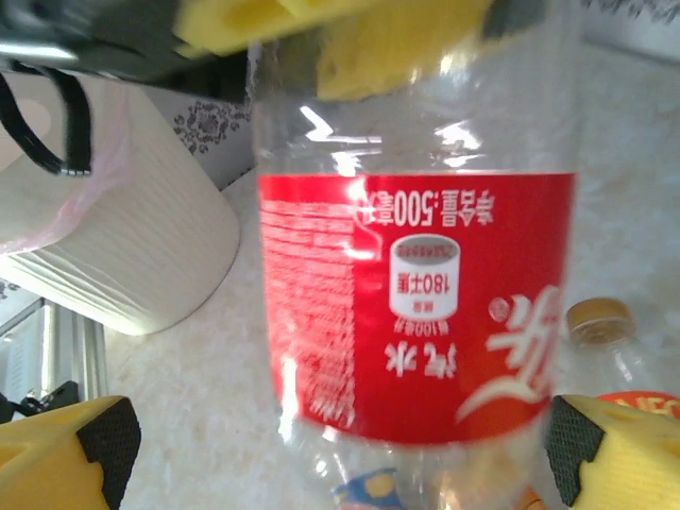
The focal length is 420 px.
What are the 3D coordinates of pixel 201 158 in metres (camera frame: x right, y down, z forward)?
(-0.216, -0.157, 0.649)

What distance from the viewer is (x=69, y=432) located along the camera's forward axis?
73 millimetres

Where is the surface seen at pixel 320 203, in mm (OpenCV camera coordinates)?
(-3, -9, 66)

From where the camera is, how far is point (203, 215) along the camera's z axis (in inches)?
18.91

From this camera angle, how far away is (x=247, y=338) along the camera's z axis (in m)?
0.445

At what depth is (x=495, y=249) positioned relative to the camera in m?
0.062

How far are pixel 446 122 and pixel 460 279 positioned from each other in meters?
0.023

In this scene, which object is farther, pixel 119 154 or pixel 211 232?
pixel 211 232

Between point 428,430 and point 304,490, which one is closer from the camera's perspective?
point 428,430

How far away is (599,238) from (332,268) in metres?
0.366

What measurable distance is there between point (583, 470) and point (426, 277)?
5.5cm

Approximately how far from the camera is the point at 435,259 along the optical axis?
6.2cm

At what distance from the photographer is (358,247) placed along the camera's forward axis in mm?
64

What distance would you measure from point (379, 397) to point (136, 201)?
394mm

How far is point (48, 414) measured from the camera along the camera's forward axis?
8.1 centimetres

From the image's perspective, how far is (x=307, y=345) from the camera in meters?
0.073

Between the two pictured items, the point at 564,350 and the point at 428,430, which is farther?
the point at 564,350
